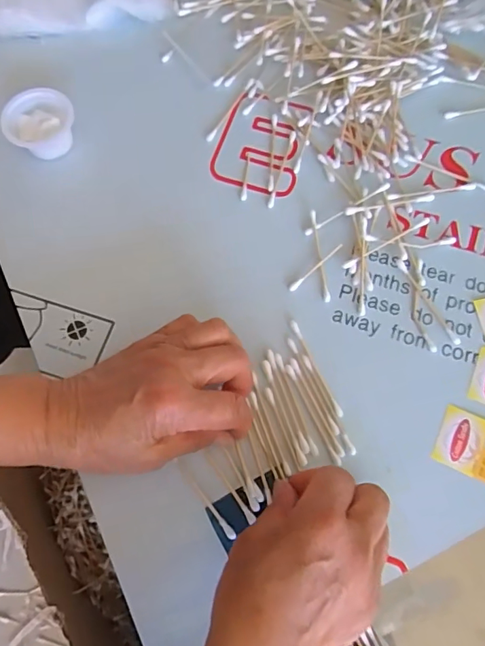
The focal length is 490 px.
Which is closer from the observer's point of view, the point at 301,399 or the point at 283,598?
the point at 283,598

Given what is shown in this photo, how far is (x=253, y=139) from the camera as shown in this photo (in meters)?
0.401

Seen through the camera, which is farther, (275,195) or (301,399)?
(275,195)

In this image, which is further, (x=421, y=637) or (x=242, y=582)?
(x=421, y=637)

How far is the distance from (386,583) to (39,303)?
0.979ft

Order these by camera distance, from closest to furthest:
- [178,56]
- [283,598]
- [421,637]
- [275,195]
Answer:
[283,598] → [421,637] → [275,195] → [178,56]

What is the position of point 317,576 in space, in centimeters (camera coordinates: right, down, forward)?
(3.6, 12.0, 23.1)

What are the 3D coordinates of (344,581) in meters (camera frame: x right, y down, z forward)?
(0.049, 0.125, 0.236)

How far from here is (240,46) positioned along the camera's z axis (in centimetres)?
42.2

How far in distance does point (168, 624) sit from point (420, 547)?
16.9 cm

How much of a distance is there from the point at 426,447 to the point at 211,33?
0.386 metres

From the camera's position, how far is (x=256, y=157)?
39.3 centimetres

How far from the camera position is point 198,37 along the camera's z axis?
43.2cm

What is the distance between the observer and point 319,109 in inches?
15.46

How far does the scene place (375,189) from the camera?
14.56 inches

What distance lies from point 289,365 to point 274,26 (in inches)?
11.77

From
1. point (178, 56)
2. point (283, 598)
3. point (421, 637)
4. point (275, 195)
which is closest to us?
point (283, 598)

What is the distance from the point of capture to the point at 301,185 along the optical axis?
0.385m

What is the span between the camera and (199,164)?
395mm

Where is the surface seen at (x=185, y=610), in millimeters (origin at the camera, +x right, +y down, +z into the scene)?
(-38, 191, 323)

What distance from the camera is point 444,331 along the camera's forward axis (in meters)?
0.349

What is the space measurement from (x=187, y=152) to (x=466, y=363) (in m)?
0.269

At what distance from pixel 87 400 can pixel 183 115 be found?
0.843ft
